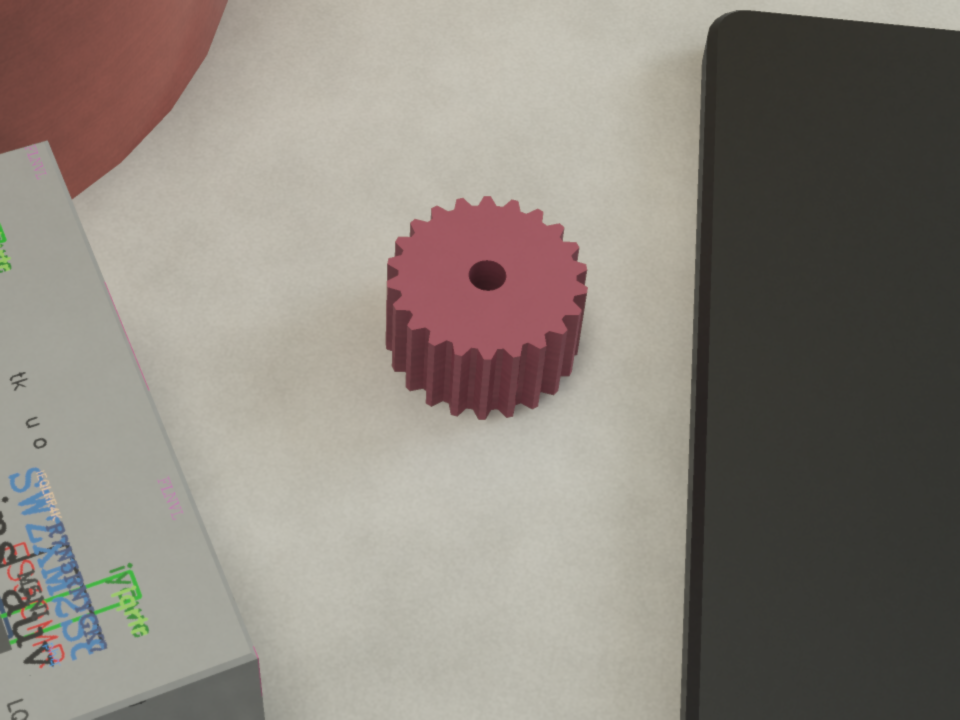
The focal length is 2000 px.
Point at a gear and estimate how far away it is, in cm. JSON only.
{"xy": [484, 307], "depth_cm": 36.7}
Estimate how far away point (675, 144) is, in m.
0.42
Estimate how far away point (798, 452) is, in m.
0.36
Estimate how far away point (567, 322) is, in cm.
36.9
